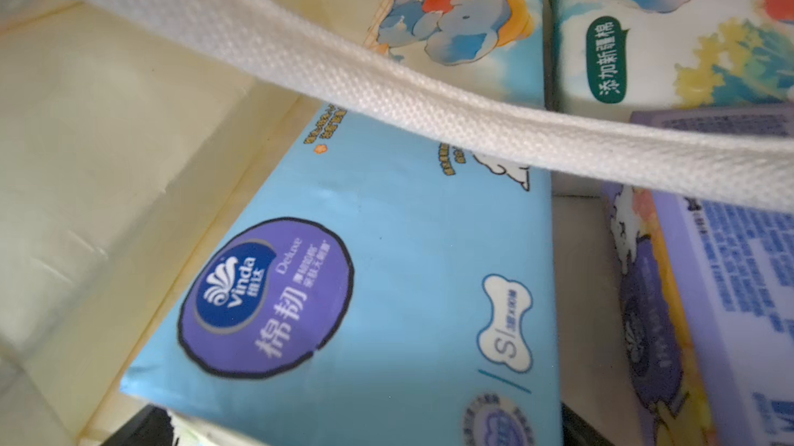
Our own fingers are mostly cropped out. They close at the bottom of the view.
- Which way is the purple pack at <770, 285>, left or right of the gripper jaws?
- From what I can see, right.
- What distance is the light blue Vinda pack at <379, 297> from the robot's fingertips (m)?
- The fingertips are 0.032 m from the light blue Vinda pack at <379, 297>.
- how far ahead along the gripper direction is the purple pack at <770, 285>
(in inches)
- Still 0.2 in.
